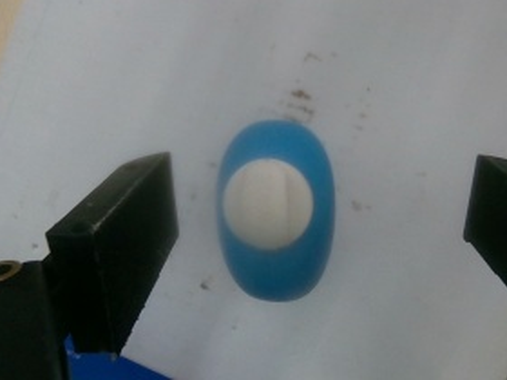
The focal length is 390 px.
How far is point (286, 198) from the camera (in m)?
0.134
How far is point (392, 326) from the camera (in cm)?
31.8
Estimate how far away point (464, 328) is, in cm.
31.4
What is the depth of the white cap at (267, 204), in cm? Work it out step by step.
Actual size: about 3.3 cm
Opposite edges: (236, 236), (300, 172)
Apparent size = sqrt((300 - 236)^2 + (236 - 172)^2) = 91 px
Depth = focal length * actual size / apparent size = 390 * 3.3 / 91 = 14.1 cm
